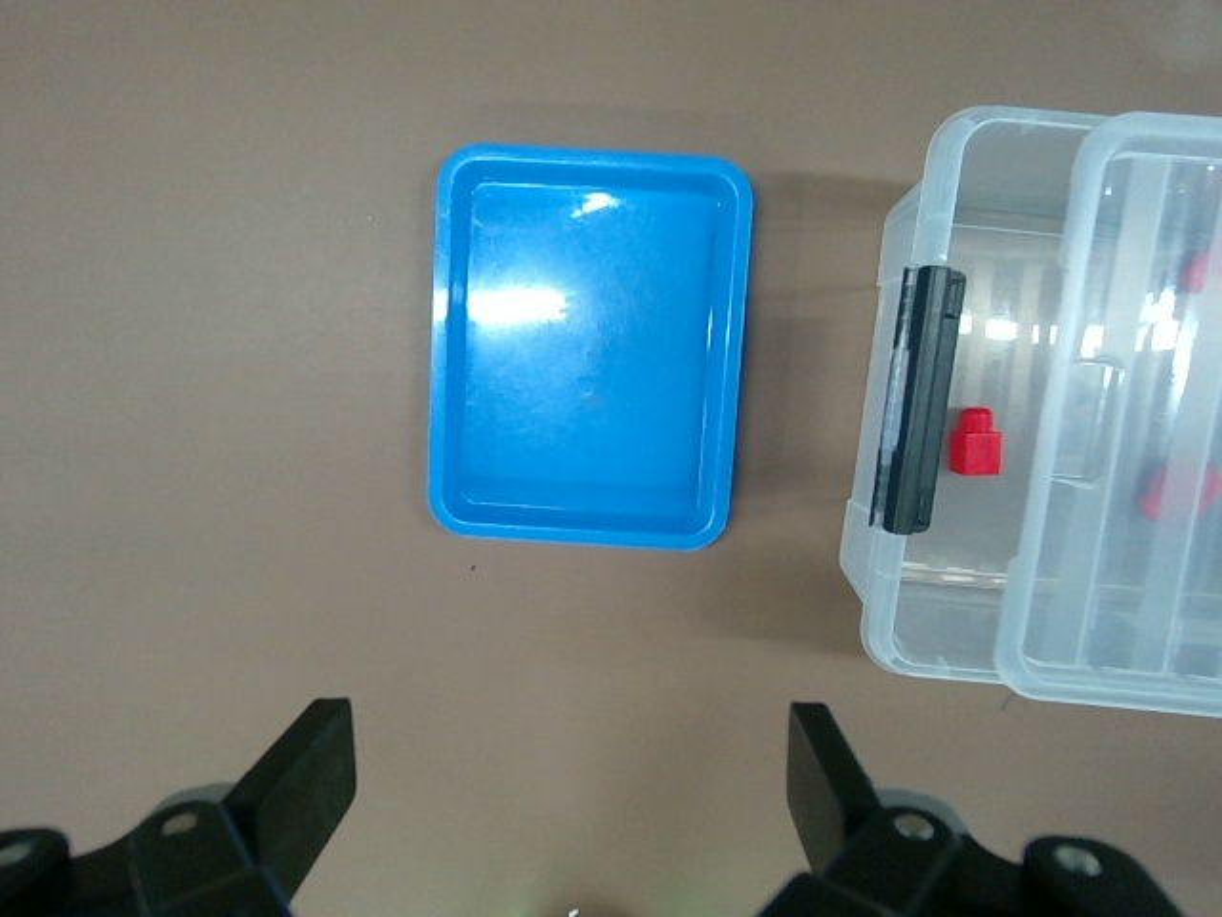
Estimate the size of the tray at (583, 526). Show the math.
Real size ≈ 33.0 cm
Opposite edges: (576, 542), (597, 151)
Size in the image = √((597 - 576)² + (542 - 151)²) = 392 px
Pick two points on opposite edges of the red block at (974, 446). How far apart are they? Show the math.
Real size ≈ 6.0 cm
Opposite edges: (974, 407), (974, 476)
Size in the image = 476 - 407 = 69 px
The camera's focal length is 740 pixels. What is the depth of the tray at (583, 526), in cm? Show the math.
Distance = focal length · real size / size in the image = 740 · 33.0 / 392 = 62.3 cm
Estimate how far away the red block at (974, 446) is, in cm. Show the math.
Distance = focal length · real size / size in the image = 740 · 6.0 / 69 = 64.3 cm
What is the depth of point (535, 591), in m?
0.689
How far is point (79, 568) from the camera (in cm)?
69.2
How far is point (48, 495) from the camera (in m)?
0.683
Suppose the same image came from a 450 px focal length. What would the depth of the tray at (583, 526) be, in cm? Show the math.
Distance = focal length · real size / size in the image = 450 · 33.0 / 392 = 37.9 cm
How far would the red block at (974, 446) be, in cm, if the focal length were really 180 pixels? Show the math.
Distance = focal length · real size / size in the image = 180 · 6.0 / 69 = 15.7 cm
